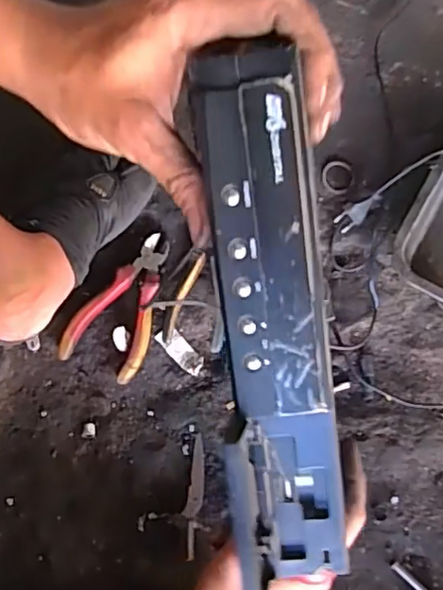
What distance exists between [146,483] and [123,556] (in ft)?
0.264

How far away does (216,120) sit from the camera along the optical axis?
0.935ft

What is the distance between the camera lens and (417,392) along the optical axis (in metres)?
0.645

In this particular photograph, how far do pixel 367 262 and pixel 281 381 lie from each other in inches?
17.04

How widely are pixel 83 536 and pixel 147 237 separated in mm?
345

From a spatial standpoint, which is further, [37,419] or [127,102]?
[37,419]

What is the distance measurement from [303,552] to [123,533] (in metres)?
0.355

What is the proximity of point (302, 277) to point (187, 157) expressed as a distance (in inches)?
3.35

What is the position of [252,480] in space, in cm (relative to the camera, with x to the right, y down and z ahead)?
(1.7, 10.2, 30.7)

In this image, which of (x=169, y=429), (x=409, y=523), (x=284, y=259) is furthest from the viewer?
(x=169, y=429)

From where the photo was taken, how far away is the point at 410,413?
0.635 metres

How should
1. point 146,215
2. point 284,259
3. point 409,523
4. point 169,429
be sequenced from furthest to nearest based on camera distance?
point 146,215 > point 169,429 > point 409,523 > point 284,259

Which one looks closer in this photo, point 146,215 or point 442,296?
point 442,296

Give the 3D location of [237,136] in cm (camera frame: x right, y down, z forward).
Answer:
(0.8, -7.2, 28.5)

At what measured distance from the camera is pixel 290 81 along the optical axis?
0.914 feet

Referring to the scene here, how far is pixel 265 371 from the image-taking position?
29.2cm

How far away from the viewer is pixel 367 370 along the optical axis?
0.649 metres

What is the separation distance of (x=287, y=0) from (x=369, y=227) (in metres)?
0.454

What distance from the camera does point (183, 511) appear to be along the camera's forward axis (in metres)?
0.611

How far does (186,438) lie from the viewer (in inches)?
25.34

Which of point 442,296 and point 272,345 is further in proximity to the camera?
point 442,296

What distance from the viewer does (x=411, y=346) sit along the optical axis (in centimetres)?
66.2

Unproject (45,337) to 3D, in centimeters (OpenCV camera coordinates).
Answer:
(-20.3, 5.2, 69.0)
